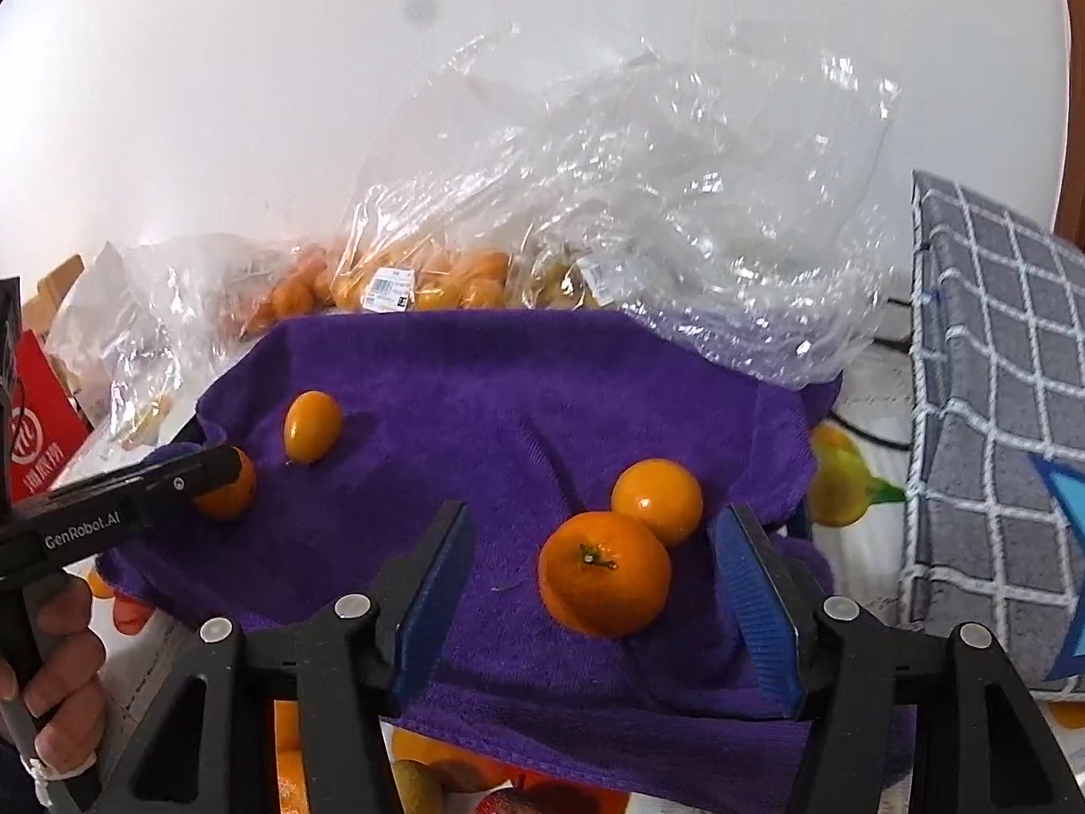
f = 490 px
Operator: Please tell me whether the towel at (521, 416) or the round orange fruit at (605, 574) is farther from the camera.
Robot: towel
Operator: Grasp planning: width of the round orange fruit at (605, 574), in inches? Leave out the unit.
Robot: 1.6
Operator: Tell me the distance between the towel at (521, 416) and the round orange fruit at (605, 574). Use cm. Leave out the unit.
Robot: 12.6
